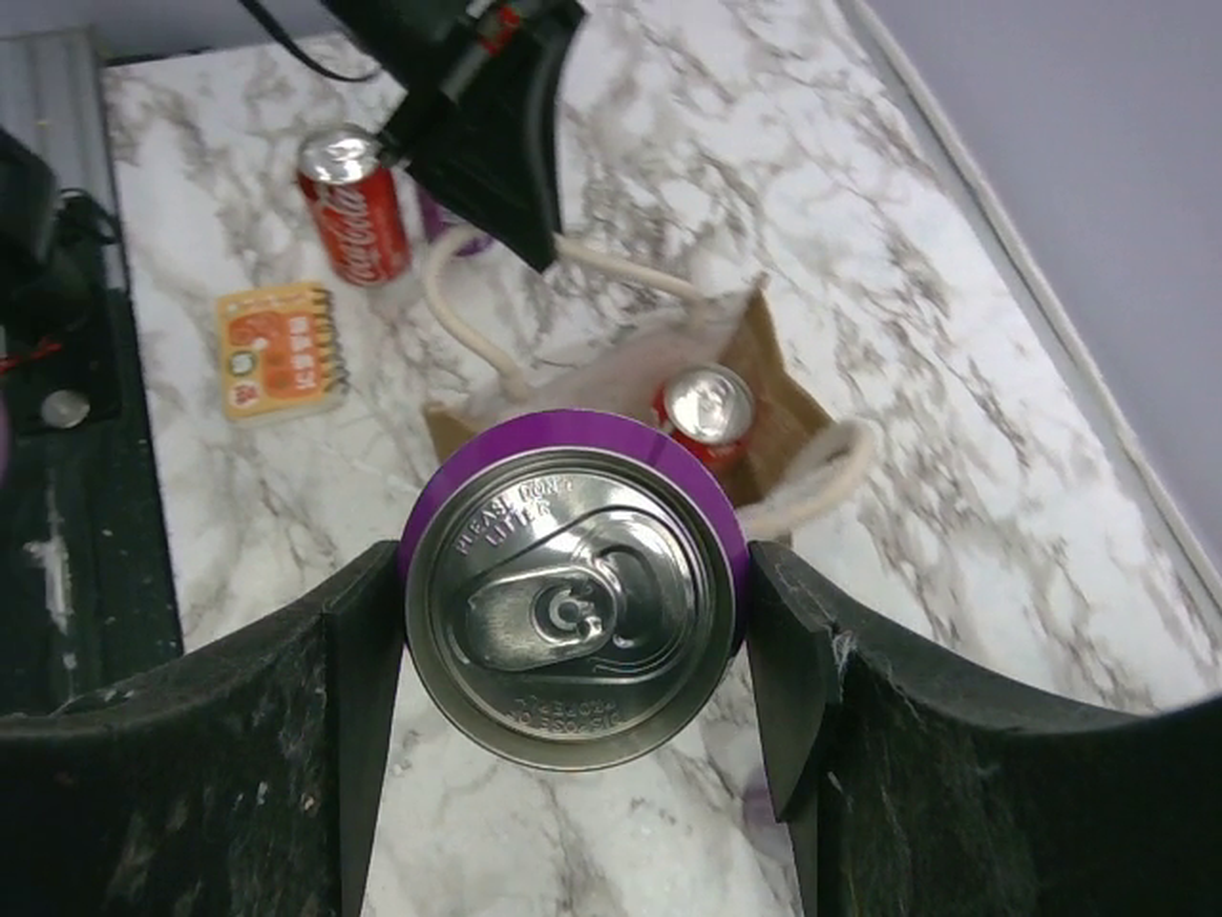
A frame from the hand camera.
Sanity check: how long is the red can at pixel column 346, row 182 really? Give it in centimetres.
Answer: 11.4 centimetres
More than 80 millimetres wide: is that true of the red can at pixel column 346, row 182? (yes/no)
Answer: No
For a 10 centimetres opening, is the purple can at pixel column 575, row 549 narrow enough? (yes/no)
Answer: Yes
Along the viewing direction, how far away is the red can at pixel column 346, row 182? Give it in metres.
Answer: 0.490 metres
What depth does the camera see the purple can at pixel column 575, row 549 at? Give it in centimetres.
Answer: 12.1 centimetres
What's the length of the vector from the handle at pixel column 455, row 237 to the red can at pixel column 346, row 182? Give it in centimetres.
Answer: 10.1 centimetres
